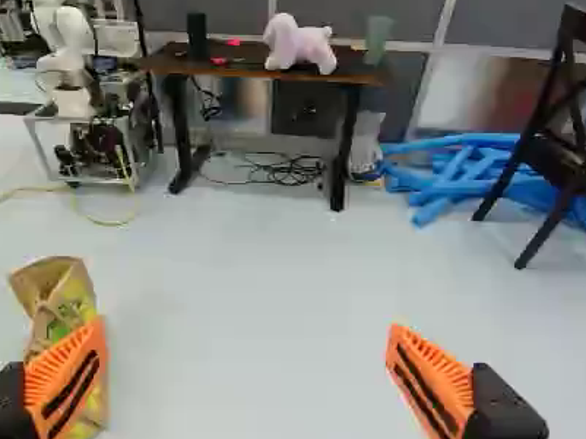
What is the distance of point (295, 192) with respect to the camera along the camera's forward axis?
198.2cm

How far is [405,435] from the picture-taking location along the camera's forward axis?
37.94 inches

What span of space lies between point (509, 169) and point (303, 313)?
113.7 cm

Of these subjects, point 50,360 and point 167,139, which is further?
point 167,139

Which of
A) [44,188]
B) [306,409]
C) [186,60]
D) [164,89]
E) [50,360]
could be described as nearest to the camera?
[50,360]

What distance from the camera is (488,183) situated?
6.417 feet

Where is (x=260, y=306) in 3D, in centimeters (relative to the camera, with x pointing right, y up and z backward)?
(-12.0, -32.8, -128.3)

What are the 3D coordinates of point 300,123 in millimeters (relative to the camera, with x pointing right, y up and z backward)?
(35, 562, -2182)

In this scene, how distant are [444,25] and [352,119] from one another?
0.668m

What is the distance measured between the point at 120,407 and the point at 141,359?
16.4 centimetres

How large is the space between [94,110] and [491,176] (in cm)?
204.9

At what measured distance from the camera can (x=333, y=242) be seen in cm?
164.9

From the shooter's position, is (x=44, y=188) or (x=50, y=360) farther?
(x=44, y=188)

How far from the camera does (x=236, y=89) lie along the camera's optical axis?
2.108 meters

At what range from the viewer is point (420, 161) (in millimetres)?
2273

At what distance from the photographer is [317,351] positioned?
3.796 ft

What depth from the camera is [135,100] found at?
1804 millimetres

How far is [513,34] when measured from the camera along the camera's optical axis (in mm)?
1919

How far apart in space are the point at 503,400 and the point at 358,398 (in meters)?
1.032

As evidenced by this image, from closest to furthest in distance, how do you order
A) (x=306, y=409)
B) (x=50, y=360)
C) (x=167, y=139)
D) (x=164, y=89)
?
(x=50, y=360), (x=306, y=409), (x=164, y=89), (x=167, y=139)

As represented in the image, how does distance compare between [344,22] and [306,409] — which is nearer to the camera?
[306,409]

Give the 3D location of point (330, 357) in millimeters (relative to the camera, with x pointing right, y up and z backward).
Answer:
(126, -461, -1145)

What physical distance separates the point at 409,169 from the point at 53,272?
1.965 m
